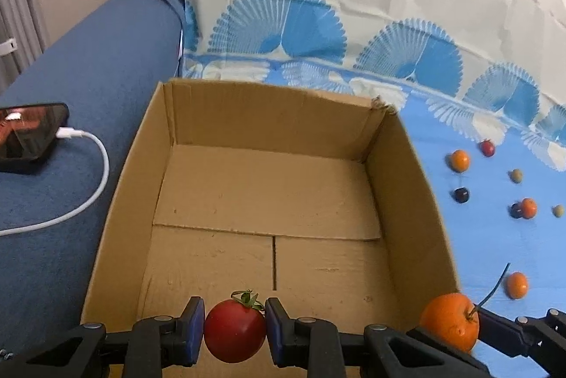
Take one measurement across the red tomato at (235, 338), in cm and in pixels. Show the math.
Physical span ≈ 2.9 cm
Edges: (229, 299), (239, 362)
Span in the image = √((239 − 229)² + (362 − 299)²) = 64 px
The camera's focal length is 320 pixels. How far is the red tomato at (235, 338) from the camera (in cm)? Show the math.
Distance from the camera = focal length × physical span / span in the image = 320 × 2.9 / 64 = 14.5 cm
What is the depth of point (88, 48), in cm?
34.7
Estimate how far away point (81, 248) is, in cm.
24.1
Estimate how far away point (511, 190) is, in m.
0.449
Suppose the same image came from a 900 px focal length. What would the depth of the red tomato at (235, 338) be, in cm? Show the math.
Distance from the camera = focal length × physical span / span in the image = 900 × 2.9 / 64 = 40.8 cm
